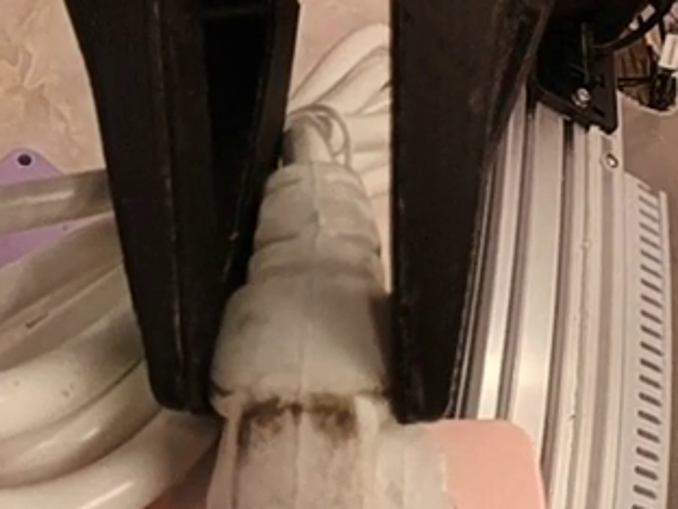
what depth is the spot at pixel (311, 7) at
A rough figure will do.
44 centimetres from the camera.
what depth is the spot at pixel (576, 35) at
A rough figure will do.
50 centimetres from the camera.
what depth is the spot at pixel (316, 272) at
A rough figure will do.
8 centimetres from the camera.
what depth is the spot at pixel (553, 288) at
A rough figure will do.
41 centimetres from the camera.
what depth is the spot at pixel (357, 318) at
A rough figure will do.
8 centimetres from the camera.
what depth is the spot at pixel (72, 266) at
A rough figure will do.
10 centimetres from the camera.
